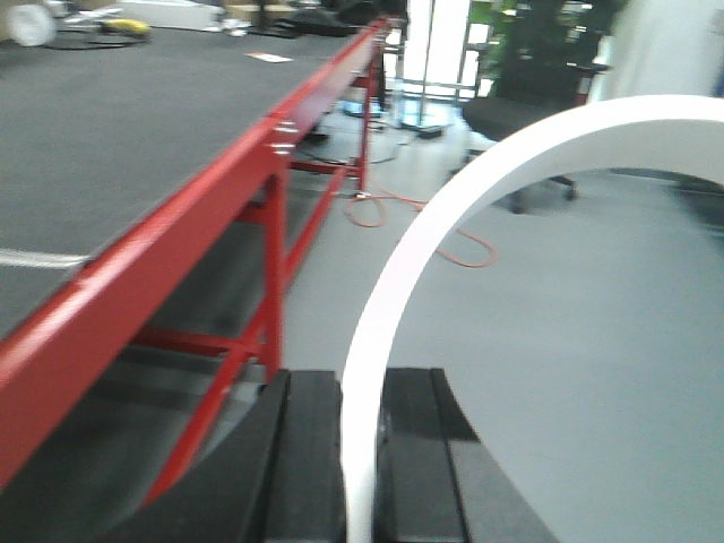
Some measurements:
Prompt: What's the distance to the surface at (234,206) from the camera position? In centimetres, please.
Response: Roughly 88.9 centimetres.

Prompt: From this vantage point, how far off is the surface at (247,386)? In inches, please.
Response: It's 61.9 inches away.

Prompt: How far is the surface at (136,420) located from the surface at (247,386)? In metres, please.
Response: approx 0.293 metres

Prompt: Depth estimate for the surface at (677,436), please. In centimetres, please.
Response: Looks like 151.2 centimetres.

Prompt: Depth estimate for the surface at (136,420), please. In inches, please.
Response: Roughly 57.5 inches from the viewpoint.

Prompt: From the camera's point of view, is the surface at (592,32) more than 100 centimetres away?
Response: yep

